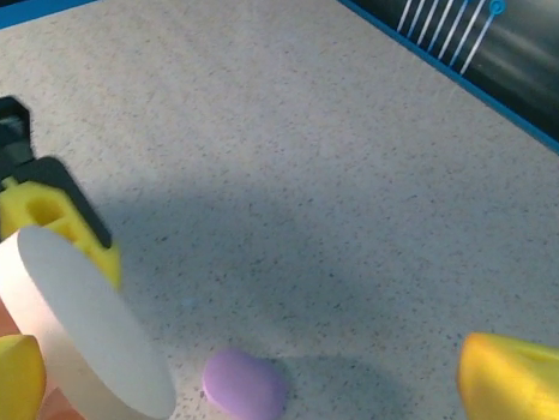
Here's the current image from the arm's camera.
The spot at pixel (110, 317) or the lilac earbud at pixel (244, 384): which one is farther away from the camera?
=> lilac earbud at pixel (244, 384)
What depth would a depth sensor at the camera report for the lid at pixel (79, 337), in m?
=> 0.099
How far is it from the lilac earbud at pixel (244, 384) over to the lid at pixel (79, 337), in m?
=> 0.242
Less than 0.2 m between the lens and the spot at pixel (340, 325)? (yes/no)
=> No.
